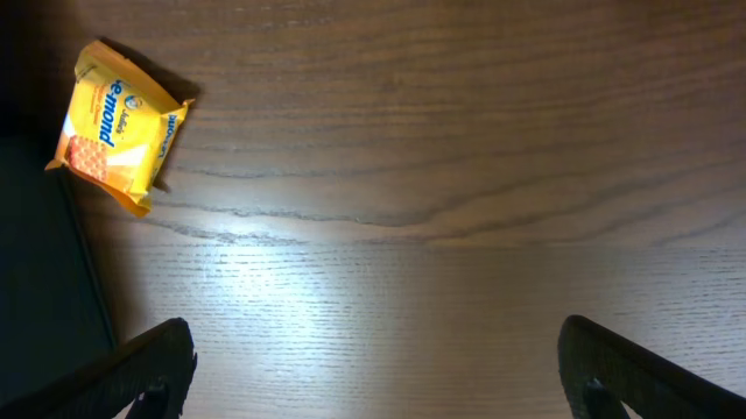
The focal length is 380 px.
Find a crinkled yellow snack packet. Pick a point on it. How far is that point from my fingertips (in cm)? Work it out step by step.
Where the fingertips would meet: pixel (368, 346), depth ≈ 9.5 cm
Crinkled yellow snack packet: pixel (125, 116), depth ≈ 20.1 cm
Ahead = object depth - fingertip depth = 20.1 - 9.5 = 10.6 cm
Right of the fingertips ≈ -13.1 cm
Down from the fingertips ≈ -8.4 cm
Straight-line distance = sqrt(ahead^2 + right^2 + down^2) = sqrt(10.6^2 + (-13.1)^2 + (-8.4)^2) = 18.8 cm
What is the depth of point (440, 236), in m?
0.24
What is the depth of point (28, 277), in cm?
21.4
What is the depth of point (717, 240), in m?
0.24
